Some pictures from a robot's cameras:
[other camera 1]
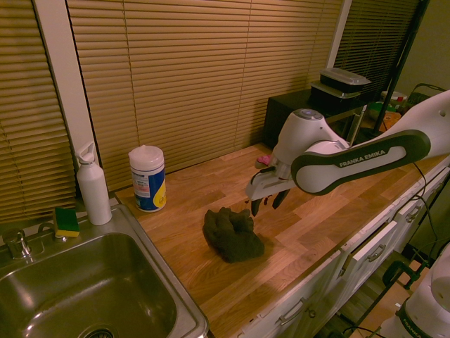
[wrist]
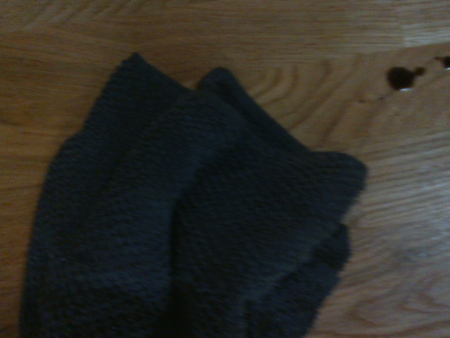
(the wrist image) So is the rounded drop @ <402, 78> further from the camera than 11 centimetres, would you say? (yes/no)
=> Yes
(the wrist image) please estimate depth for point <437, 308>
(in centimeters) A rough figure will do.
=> 23 centimetres
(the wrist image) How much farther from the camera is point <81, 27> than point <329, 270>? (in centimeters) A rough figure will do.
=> 4 centimetres
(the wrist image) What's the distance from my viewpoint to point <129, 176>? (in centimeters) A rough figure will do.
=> 22 centimetres
